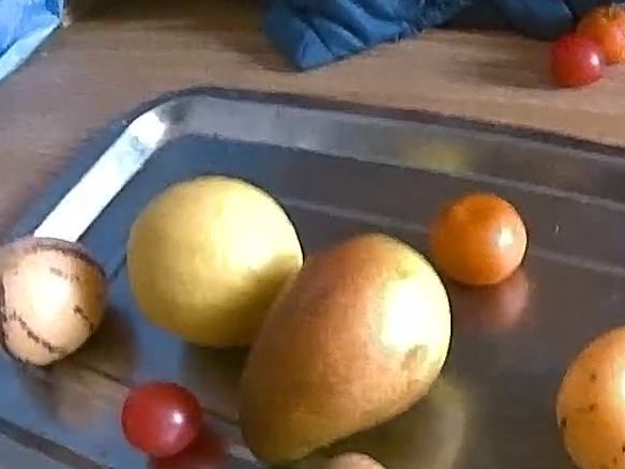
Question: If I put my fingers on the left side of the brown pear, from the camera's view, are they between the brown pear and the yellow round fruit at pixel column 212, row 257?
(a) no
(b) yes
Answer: b

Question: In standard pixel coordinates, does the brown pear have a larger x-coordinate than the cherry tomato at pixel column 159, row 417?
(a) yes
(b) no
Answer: a

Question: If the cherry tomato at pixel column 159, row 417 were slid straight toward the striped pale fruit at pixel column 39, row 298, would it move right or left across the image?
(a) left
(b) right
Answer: a

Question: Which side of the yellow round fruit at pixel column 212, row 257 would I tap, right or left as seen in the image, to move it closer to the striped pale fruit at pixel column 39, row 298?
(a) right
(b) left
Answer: a

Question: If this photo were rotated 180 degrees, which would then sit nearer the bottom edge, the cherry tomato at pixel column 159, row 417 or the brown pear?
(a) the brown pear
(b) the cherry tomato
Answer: a

